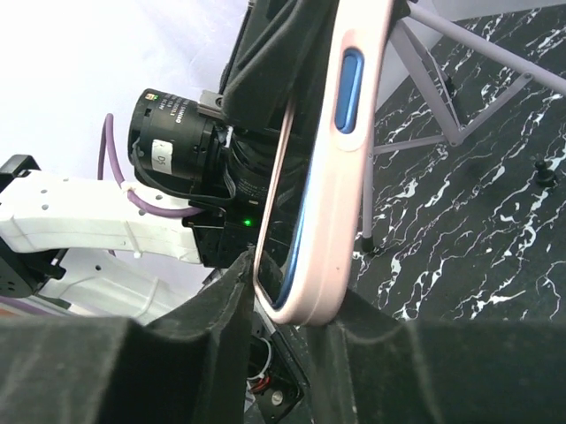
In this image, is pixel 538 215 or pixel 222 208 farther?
pixel 538 215

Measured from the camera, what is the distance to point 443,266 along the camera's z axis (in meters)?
0.447

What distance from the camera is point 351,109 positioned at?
0.253ft

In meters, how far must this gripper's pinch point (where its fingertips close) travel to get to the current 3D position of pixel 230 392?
0.077

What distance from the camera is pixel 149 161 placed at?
23.1 centimetres

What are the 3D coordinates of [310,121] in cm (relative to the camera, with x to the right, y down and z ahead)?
(1.2, -4.0, 14.7)

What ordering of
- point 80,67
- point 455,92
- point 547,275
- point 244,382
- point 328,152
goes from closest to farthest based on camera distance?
point 328,152, point 244,382, point 547,275, point 80,67, point 455,92

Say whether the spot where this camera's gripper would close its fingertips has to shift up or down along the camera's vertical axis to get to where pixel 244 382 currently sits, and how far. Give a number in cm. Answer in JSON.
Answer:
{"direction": "down", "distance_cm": 3.1}

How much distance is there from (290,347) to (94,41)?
0.588 meters

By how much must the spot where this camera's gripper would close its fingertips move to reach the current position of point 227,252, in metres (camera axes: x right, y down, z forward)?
(-0.044, 0.010, 0.136)

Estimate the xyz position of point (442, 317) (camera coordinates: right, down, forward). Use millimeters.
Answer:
(191, 122, 412)

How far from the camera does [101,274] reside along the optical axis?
38.7cm

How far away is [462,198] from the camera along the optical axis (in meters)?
0.487

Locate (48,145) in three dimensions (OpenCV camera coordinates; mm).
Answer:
(-408, -122, 595)

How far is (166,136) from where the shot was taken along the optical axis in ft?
0.730

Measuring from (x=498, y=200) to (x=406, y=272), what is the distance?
0.152 m

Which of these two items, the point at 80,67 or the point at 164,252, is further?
the point at 80,67

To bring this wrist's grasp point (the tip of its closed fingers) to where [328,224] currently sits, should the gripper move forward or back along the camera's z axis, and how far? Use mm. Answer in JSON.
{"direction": "back", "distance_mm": 73}

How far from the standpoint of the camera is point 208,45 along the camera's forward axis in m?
0.632

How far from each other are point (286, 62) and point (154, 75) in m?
0.586

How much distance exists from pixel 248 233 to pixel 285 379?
1.093 feet

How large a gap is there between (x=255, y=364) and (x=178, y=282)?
0.343 meters

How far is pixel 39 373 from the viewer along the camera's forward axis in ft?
0.102

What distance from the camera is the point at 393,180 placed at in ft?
1.980

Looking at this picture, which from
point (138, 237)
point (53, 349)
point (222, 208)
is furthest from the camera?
point (138, 237)

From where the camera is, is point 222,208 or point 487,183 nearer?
point 222,208

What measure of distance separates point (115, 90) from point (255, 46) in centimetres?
56.1
